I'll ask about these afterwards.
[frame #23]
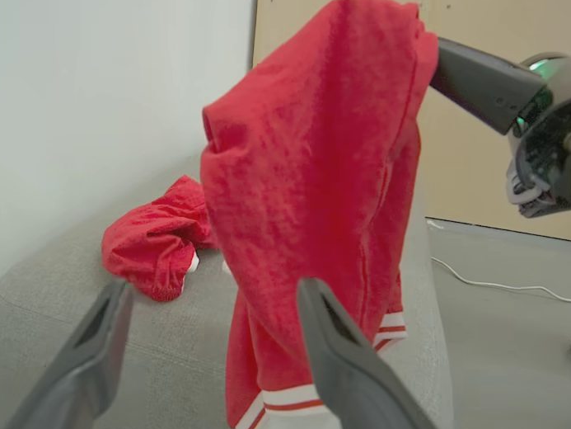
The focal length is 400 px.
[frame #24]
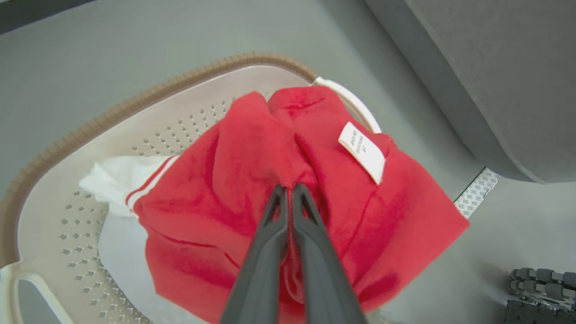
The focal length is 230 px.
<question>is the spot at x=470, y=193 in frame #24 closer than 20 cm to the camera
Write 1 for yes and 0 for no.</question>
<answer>0</answer>
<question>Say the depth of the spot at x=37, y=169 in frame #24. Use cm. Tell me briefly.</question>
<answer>Somewhere near 15.5 cm.</answer>
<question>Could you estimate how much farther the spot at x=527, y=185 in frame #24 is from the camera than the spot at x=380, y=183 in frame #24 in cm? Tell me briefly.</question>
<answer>It's 34.5 cm deeper.</answer>
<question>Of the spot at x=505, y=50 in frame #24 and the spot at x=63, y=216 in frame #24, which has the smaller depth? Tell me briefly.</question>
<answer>That would be the spot at x=63, y=216 in frame #24.</answer>
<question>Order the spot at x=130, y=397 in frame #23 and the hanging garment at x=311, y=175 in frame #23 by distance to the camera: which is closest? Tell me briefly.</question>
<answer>the hanging garment at x=311, y=175 in frame #23</answer>
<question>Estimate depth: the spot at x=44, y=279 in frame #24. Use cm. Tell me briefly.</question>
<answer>Close to 15.3 cm.</answer>
